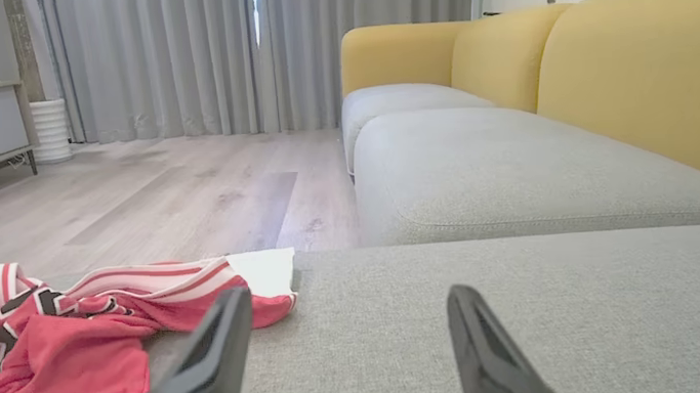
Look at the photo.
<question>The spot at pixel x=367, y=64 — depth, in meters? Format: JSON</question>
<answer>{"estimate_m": 2.912}</answer>
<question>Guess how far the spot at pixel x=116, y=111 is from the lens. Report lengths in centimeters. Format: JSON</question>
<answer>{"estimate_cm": 375.3}</answer>
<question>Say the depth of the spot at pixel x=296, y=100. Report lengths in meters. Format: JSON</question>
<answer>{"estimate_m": 3.782}</answer>
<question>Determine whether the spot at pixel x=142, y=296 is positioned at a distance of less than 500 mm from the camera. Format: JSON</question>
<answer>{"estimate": true}</answer>
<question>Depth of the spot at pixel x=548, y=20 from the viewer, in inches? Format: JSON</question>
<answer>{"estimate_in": 67.1}</answer>
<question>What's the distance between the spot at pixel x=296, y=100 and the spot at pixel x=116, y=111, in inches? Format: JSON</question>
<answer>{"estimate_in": 52.2}</answer>
